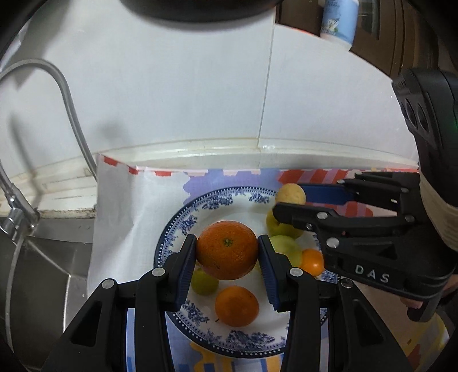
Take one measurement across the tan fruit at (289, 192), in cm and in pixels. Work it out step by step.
Physical span ≈ 2.4 cm
Edge pixels: (277, 192), (305, 194)
Apparent span = √((305 - 277)² + (194 - 192)²) = 28 px
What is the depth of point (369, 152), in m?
0.315
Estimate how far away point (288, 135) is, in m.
0.275
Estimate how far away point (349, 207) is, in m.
0.258
